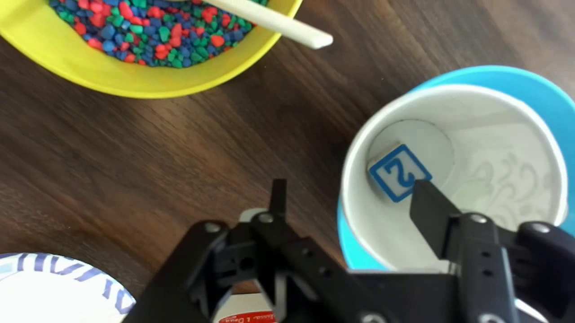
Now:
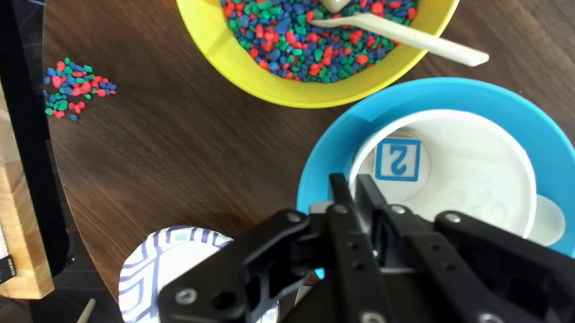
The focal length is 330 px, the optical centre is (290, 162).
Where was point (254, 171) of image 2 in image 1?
[107, 176]
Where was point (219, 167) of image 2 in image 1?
[59, 174]
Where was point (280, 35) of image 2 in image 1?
[112, 7]
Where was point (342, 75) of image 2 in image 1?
[195, 58]
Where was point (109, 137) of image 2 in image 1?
out of view
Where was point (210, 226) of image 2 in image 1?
[55, 247]
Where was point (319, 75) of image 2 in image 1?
[168, 59]
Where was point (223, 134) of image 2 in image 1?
[59, 132]
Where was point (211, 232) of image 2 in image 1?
[48, 257]
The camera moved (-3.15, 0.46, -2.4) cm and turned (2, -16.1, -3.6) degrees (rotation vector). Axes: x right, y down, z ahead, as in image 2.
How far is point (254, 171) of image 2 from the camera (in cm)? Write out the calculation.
Match in image 1: (107, 176)
Lens distortion: small
Without the rotation = (107, 176) rotated by (-2, 16.1, 3.6) degrees = (213, 178)
Shift in x = 213 − 254 = -41 px
Pixels from centre = 213 − 290 = -77 px
Depth = (focal length × move right − pixels from centre × move ahead) ÷ shift = (330 × (-3.15) − (-77) × (-2.4)) ÷ (-41) = (-1039.5 − 184.8) ÷ (-41) = -1224.3 ÷ (-41) = 29.9 cm
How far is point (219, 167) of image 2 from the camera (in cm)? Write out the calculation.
Match in image 1: (59, 174)
Lens distortion: small
Without the rotation = (59, 174) rotated by (-2, 16.1, 3.6) degrees = (176, 173)
Shift in x = 176 − 219 = -43 px
Pixels from centre = 176 − 290 = -114 px
Depth = (focal length × move right − pixels from centre × move ahead) ÷ shift = (330 × (-3.15) − (-114) × (-2.4)) ÷ (-43) = (-1039.5 − 273.6) ÷ (-43) = -1313.1 ÷ (-43) = 30.5 cm
